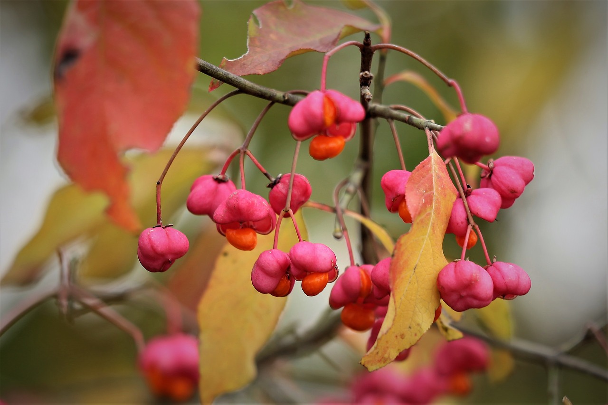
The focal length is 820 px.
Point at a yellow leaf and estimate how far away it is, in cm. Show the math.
Location: (416, 263)
Edge pixels: (386, 363), (440, 157)
Size in pixels = sqrt((440 - 386)^2 + (363 - 157)^2) = 213 px
Real size: about 3.3 cm
Distance from the camera = focal length * real size / size in pixels = 820 * 3.3 / 213 = 12.7 cm
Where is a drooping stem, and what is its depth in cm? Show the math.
Location: (179, 147)
Edge pixels: (156, 225), (236, 89)
Size in pixels = sqrt((236 - 156)^2 + (225 - 89)^2) = 158 px
Real size: about 2.7 cm
Distance from the camera = focal length * real size / size in pixels = 820 * 2.7 / 158 = 14.0 cm
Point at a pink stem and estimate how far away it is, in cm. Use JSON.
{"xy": [397, 143], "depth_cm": 14.8}
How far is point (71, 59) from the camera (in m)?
0.116
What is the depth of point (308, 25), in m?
0.151
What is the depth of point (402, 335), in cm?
12.6
